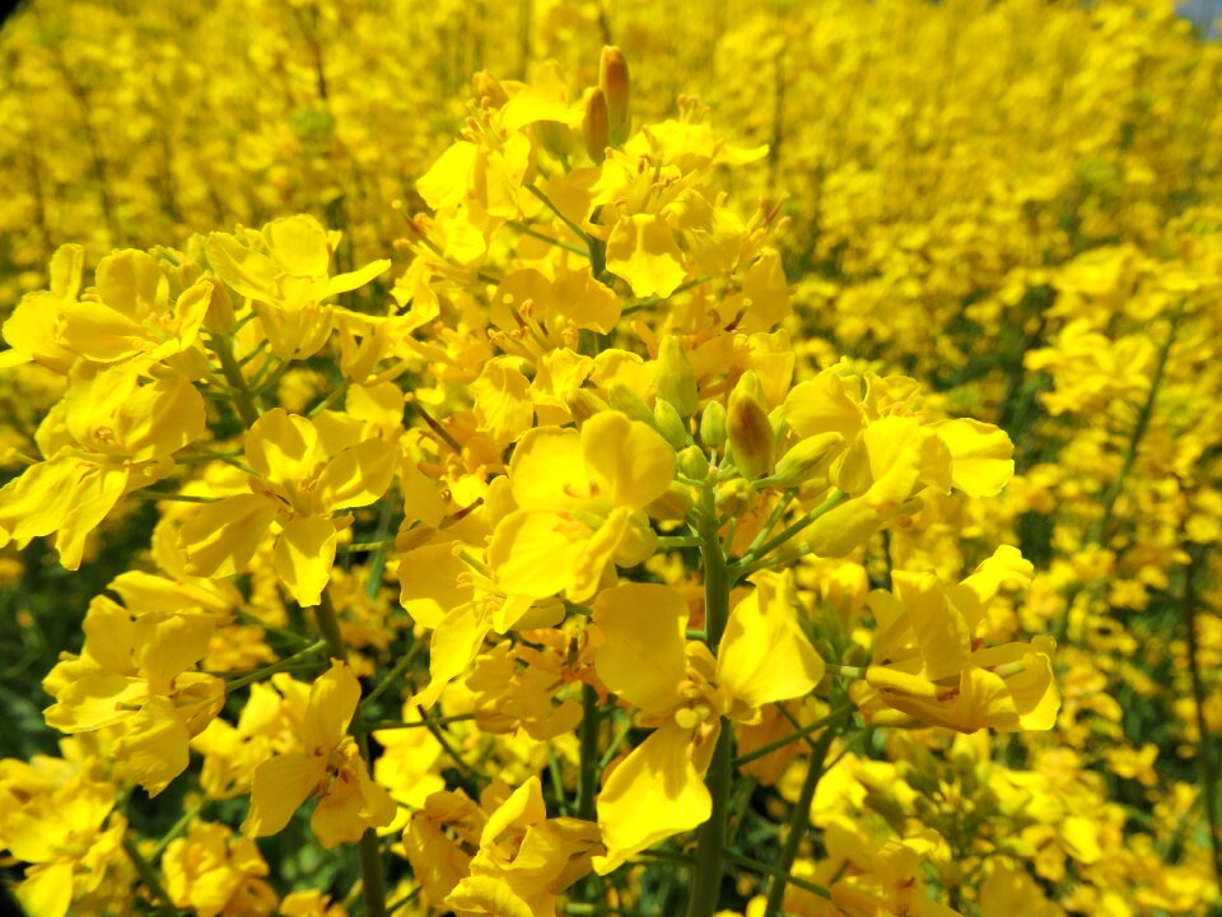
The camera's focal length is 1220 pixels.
(1) What distance separates the yellow flower at [686, 698] from the camera in m? Answer in JSON.
Solution: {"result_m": 0.077}
(2) how far apart the yellow petal at [651, 797] and the yellow flower at [686, 698]
I need it in m. Answer in JSON.
Solution: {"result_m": 0.007}
(3) Find the depth of the yellow petal at [651, 797]. I need it in m. Answer in JSON.
Solution: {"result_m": 0.076}
(4) Find the real distance, not the image one, between the surface at [94, 357] and the surface at [466, 218]. I need it in m. Answer in JSON.
Solution: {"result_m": 0.031}
(5) please estimate depth for the surface at [94, 357]
I need it in m. Answer in JSON.
Solution: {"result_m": 0.090}
